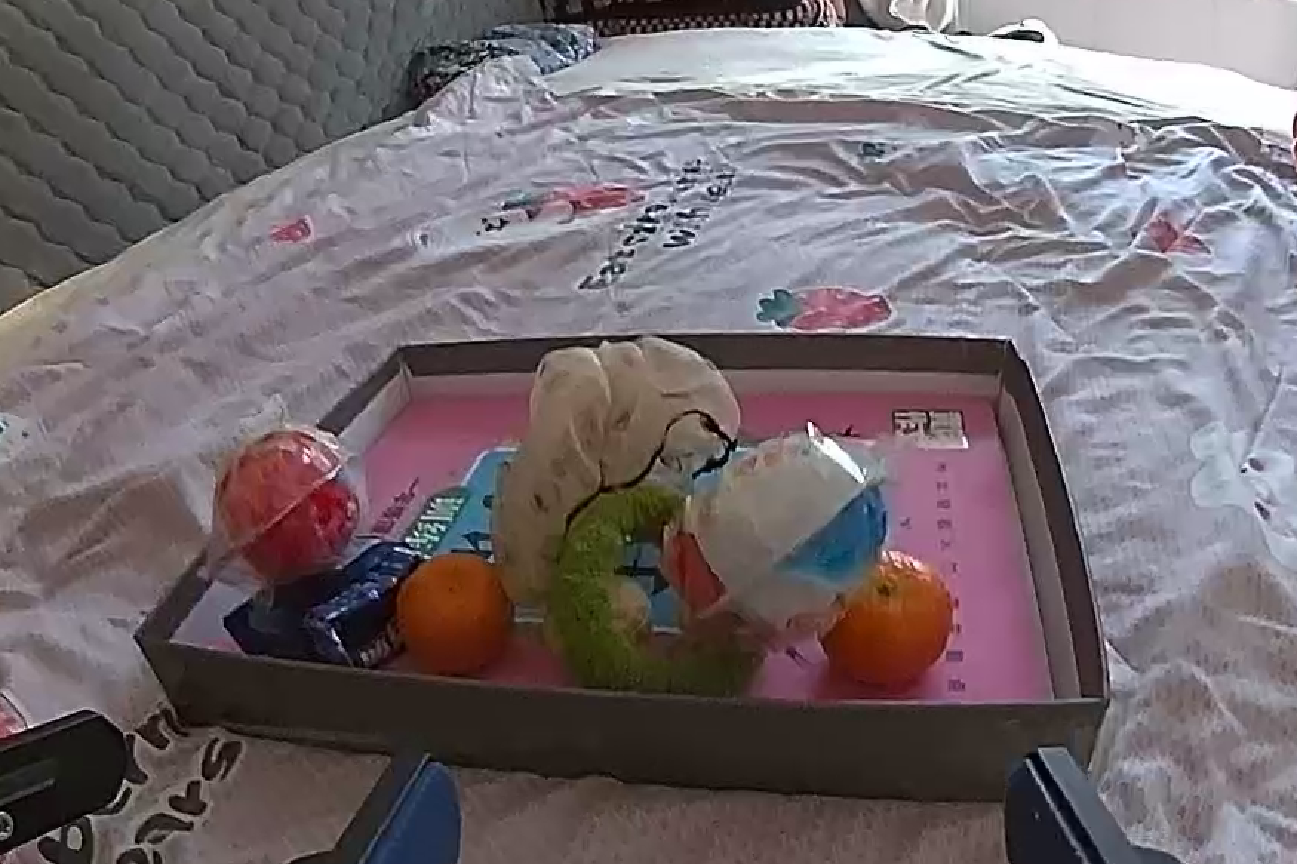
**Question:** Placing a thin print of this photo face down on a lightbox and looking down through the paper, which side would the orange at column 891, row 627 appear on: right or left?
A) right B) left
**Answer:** B) left

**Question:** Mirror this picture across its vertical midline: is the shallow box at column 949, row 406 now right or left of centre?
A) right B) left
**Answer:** B) left

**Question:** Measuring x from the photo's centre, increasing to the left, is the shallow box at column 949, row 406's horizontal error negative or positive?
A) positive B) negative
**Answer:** B) negative

